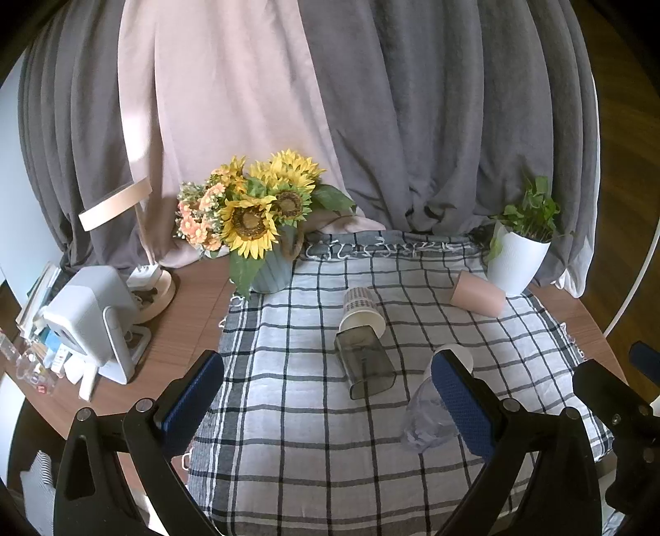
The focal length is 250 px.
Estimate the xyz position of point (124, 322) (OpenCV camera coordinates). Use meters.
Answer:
(-0.360, 0.076, 0.341)

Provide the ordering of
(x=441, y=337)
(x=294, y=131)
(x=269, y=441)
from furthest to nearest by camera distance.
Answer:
(x=294, y=131) > (x=441, y=337) > (x=269, y=441)

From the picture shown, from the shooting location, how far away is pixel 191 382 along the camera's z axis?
0.078m

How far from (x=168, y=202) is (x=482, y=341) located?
0.802 metres

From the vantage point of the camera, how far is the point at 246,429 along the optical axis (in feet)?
0.960

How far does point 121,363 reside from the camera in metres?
0.307

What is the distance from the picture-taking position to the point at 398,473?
0.236 m

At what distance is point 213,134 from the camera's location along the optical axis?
41.7cm

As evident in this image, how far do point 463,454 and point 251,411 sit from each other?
30.1 cm

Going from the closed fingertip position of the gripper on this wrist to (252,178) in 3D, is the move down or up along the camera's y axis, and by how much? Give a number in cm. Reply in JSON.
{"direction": "up", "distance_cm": 18.8}

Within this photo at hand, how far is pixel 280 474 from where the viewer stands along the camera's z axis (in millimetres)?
243

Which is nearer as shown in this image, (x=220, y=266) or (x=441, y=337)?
(x=441, y=337)

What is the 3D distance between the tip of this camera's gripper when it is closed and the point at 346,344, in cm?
22.5

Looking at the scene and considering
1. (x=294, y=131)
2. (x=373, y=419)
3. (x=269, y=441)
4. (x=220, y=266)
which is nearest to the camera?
(x=269, y=441)

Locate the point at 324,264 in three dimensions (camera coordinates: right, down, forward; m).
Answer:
(-0.006, -0.034, 0.586)

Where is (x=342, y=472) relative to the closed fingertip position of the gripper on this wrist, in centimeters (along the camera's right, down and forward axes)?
(1.9, 20.1, 11.4)

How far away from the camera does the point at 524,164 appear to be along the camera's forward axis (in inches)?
15.50

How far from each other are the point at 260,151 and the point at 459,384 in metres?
0.542

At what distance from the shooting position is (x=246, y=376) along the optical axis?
14.22 inches

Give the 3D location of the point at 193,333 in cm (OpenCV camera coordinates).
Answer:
(-26.1, 10.5, 43.8)

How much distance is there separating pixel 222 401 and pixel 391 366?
25.1cm

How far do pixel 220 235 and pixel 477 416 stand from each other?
14.01 inches

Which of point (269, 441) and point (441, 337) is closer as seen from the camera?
point (269, 441)

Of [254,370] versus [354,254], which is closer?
[254,370]

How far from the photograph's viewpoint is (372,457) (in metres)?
0.258

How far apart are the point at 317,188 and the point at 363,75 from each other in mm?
253

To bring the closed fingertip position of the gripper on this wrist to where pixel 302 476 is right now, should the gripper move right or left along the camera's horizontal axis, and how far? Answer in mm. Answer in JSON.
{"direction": "left", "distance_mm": 30}
